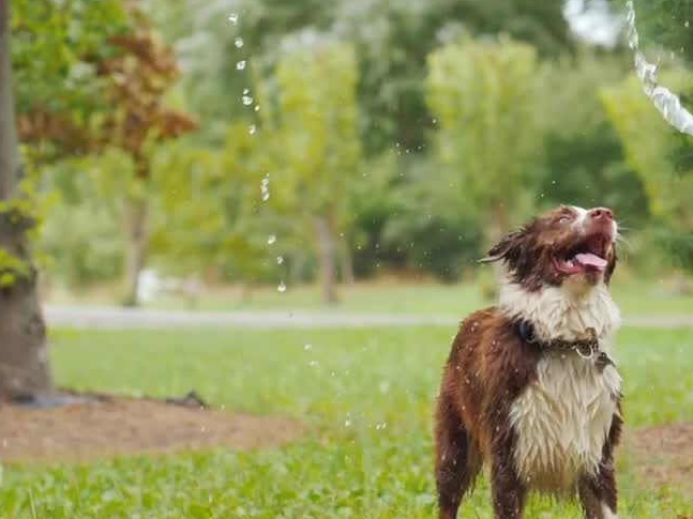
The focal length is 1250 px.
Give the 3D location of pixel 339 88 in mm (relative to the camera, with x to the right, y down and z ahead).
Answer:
(-173, -3934, 28709)

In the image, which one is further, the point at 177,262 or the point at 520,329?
the point at 177,262

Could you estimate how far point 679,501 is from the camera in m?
5.49

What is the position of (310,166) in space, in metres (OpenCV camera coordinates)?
(-0.87, -2.22, 29.79)

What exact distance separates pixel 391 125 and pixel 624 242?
99.0 feet

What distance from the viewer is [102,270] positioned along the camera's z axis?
147 ft

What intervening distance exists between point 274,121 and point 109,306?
7.78 meters

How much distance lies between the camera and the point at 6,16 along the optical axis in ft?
29.0

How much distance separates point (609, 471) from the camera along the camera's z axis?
4209mm

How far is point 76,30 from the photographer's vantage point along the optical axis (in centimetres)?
1199

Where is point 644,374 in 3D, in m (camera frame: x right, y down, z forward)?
(2.62, 1.01, 11.05)

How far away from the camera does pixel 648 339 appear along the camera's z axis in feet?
52.0

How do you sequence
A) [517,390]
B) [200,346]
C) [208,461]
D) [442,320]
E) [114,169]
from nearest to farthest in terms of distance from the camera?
1. [517,390]
2. [208,461]
3. [200,346]
4. [442,320]
5. [114,169]

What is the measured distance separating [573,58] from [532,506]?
30.6 meters

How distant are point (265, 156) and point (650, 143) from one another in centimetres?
895

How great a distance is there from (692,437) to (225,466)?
261 centimetres

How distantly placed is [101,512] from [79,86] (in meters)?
9.87

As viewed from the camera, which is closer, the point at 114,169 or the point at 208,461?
the point at 208,461

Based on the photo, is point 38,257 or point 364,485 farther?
point 38,257

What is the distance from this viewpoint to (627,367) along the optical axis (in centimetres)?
1199

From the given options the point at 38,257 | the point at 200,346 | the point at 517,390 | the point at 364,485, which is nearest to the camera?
the point at 517,390

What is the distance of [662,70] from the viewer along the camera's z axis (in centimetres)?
2306

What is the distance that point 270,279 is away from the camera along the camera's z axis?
1644 inches
